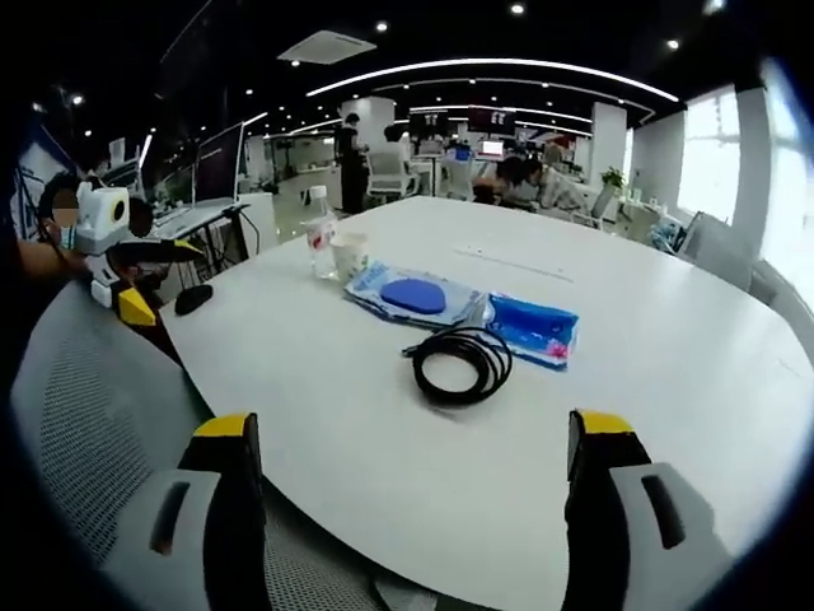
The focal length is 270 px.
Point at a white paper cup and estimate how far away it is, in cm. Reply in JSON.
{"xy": [349, 247], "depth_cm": 44.4}
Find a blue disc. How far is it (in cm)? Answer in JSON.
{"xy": [416, 295], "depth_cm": 42.7}
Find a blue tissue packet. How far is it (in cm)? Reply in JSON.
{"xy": [538, 334], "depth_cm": 33.9}
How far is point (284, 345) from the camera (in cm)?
34.3
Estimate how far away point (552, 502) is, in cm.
15.8
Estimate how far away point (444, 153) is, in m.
3.434
